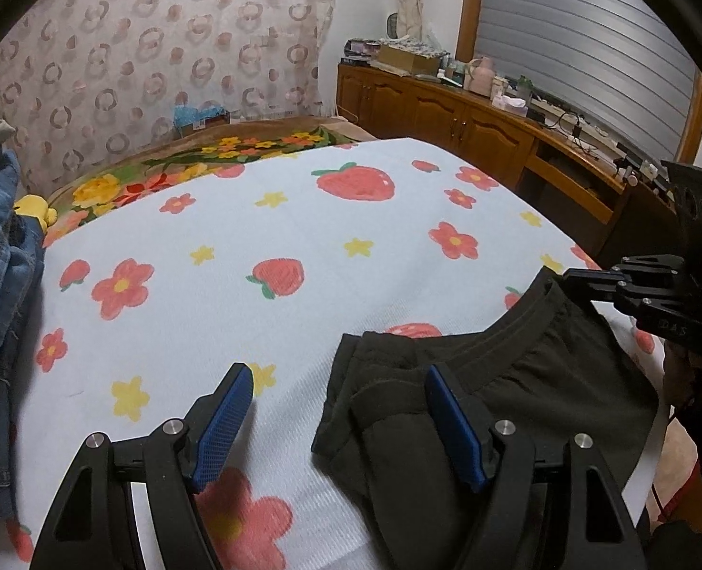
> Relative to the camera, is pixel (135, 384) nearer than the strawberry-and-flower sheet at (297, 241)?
yes
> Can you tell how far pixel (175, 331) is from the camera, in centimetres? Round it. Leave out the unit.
14
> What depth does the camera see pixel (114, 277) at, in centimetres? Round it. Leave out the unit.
16
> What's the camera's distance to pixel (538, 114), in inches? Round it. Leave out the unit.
43
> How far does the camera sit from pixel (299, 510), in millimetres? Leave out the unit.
93
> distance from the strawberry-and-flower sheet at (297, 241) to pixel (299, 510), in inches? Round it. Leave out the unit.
6
